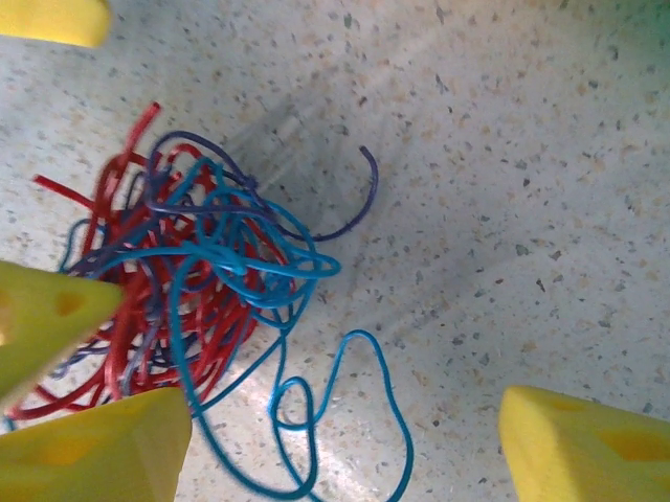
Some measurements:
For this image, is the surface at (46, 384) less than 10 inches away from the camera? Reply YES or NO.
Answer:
YES
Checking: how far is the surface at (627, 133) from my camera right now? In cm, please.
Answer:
12 centimetres
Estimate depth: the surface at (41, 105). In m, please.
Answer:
0.17 metres
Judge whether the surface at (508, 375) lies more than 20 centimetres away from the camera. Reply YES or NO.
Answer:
NO
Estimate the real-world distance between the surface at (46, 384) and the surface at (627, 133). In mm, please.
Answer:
228 millimetres
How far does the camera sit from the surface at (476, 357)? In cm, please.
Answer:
13 centimetres
